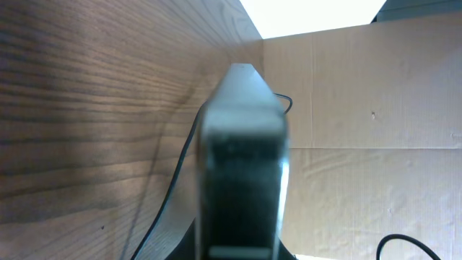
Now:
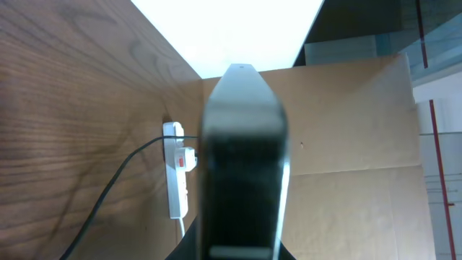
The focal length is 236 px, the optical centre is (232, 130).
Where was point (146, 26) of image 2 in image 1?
out of view
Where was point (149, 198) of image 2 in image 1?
hidden
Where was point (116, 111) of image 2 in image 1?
[186, 59]
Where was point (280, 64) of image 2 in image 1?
[357, 19]
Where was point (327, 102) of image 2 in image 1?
[413, 65]
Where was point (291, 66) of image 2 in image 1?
[369, 22]
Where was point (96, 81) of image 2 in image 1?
[168, 21]
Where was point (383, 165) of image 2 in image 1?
out of view
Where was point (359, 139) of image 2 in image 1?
[452, 111]
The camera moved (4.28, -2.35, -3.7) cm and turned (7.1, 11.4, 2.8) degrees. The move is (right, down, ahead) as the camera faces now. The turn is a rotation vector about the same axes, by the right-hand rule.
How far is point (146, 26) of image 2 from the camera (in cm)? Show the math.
Same point in image 1: out of view, so can't triangulate
Depth ≈ 46.3 cm
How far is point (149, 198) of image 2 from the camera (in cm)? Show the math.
Same point in image 1: hidden, so can't triangulate
Depth ≈ 41.3 cm
